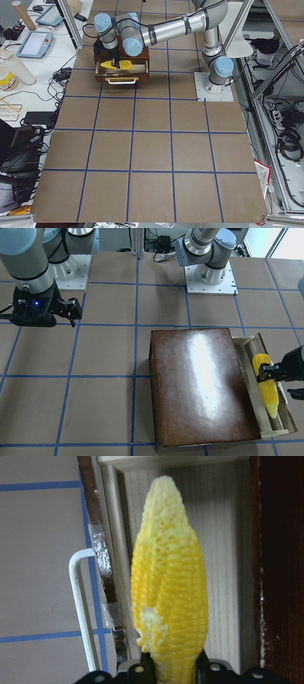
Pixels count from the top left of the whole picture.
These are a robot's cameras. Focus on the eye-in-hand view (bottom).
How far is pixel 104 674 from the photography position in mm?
107

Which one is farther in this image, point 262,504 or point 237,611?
point 237,611

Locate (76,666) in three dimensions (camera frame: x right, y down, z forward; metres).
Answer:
(-0.135, 0.169, 0.390)

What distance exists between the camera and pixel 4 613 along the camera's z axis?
360mm

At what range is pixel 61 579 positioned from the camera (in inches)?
14.02

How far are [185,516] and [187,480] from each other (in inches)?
4.96

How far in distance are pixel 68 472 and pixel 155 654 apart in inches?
12.25

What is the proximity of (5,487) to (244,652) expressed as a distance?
1.310 feet

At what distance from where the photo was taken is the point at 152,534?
11.0cm

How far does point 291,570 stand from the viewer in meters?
0.156

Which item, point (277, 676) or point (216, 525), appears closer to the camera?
point (277, 676)

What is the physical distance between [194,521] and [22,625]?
0.327 m

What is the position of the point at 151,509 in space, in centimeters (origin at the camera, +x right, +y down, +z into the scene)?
(-0.1, -3.1, 11.3)

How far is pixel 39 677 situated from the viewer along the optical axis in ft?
1.273

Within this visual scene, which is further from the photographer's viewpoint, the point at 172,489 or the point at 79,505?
the point at 79,505

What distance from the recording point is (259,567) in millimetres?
155

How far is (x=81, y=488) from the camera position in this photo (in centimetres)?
33.2
